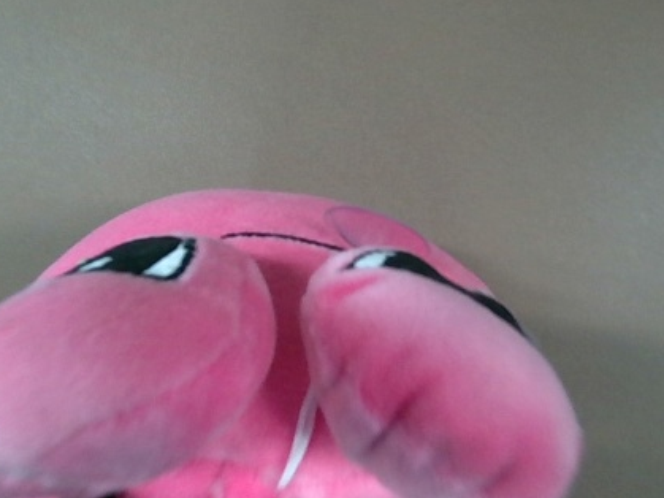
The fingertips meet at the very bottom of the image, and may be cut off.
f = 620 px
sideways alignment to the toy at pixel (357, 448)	Right 13 millimetres.
